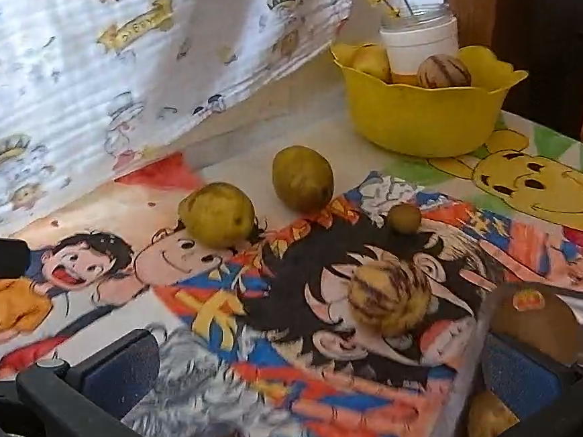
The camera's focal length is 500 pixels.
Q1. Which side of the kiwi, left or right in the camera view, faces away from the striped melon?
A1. Right

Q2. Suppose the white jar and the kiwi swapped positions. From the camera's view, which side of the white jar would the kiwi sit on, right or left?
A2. Left

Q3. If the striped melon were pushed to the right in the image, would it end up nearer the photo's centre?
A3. No

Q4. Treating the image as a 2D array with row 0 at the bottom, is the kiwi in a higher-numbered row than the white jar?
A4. No

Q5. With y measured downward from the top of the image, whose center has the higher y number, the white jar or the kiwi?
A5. The kiwi

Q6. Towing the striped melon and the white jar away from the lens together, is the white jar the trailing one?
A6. No

